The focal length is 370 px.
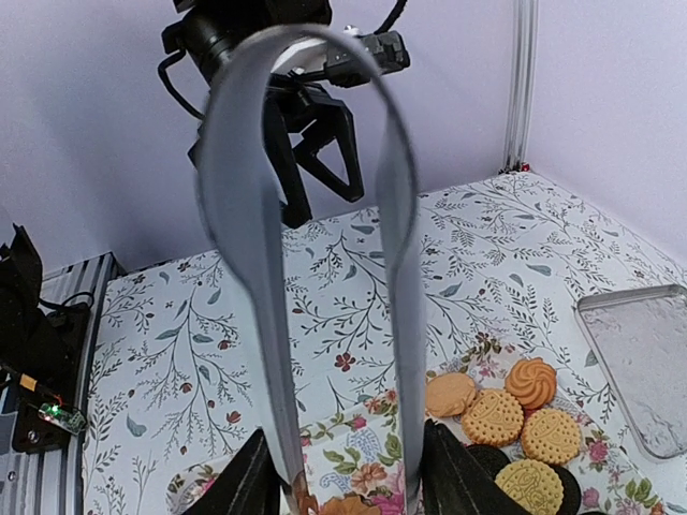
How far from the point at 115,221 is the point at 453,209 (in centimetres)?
48.7

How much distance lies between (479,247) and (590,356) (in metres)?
0.190

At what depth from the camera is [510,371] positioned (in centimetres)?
26.0

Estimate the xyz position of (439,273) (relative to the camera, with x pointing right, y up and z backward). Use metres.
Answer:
(0.103, -0.019, -0.390)

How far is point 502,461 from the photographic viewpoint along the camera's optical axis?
0.199 m

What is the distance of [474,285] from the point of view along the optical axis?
36.8 centimetres

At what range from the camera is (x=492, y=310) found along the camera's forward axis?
0.337 meters

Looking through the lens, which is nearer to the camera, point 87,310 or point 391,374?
point 391,374

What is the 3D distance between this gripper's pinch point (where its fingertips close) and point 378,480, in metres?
0.156

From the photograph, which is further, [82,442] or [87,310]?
[87,310]

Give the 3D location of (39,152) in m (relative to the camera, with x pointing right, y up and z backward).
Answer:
(-0.412, 0.138, -0.360)

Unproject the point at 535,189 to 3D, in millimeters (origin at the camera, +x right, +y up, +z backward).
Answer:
(312, 108, -539)

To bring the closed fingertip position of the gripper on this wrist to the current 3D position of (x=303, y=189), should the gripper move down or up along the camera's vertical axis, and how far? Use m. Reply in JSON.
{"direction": "up", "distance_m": 0.092}

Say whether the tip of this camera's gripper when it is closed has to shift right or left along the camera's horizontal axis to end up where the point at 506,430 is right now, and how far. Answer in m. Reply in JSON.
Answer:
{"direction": "right", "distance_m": 0.111}

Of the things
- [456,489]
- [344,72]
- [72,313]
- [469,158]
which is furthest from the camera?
[469,158]

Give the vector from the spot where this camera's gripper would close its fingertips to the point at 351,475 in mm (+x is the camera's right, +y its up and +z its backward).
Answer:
(3, -97, -124)

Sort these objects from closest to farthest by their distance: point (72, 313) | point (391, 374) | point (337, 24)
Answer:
point (391, 374) → point (72, 313) → point (337, 24)

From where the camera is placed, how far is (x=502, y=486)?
179mm

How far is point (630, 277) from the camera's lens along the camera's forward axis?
351 millimetres

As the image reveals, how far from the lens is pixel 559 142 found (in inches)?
21.31

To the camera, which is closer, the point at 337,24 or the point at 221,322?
the point at 221,322

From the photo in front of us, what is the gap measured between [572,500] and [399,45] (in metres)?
0.314

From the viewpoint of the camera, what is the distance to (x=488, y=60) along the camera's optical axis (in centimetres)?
52.9

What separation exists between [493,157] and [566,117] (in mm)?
167

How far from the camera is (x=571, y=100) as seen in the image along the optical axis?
486mm

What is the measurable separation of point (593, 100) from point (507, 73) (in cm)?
16.6

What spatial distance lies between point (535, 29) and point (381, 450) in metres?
0.663
